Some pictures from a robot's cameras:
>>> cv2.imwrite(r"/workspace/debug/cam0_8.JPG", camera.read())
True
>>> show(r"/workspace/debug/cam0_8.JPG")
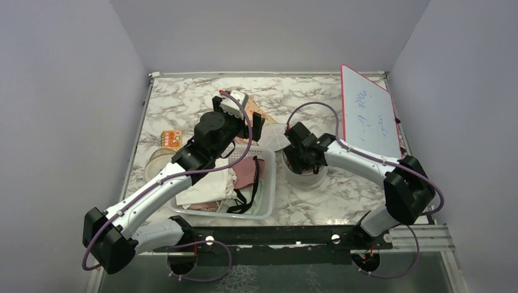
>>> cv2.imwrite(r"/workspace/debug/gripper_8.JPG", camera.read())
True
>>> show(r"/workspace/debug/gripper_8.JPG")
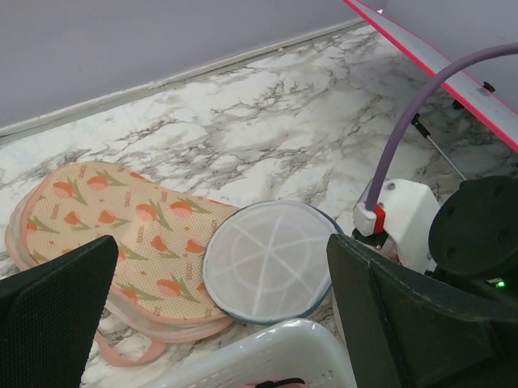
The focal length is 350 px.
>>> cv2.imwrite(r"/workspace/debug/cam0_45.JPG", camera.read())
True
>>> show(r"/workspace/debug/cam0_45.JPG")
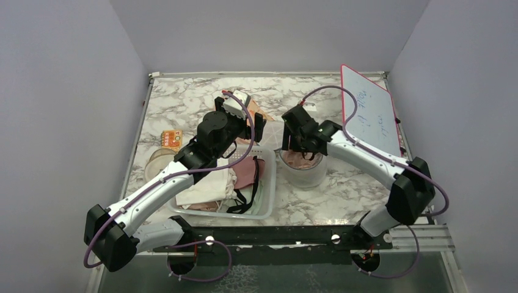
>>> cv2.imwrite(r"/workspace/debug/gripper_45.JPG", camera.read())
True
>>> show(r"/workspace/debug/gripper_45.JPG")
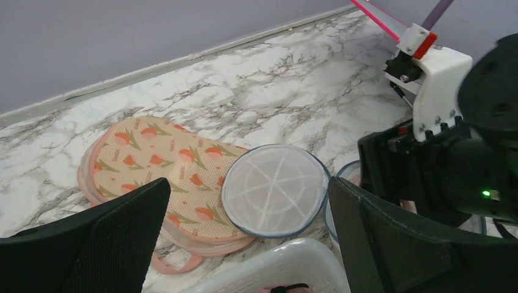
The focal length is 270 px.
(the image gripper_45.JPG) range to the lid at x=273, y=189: 38.9cm
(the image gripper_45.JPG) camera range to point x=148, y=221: 12.0cm
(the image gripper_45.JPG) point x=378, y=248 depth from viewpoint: 8.9cm
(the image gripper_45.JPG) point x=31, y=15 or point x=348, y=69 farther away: Point x=348, y=69
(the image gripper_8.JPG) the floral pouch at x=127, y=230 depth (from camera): 42.0cm
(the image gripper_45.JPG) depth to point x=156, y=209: 12.9cm
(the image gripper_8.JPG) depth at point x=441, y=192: 53.8cm
